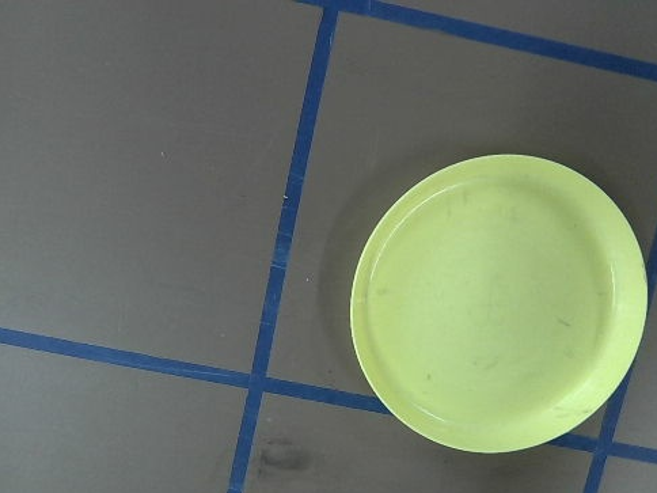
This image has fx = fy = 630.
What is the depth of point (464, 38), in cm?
37.8
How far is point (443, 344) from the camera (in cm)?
40.5
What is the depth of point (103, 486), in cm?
41.8
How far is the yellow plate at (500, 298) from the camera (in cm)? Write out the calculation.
Physical size ≈ 18.4 cm
Edges: (364, 370), (633, 236)
Size in the image = √((633 - 364)² + (370 - 236)²) = 301 px
Depth = focal length · physical size / size in the image = 630 · 18.4 / 301 = 38.5 cm
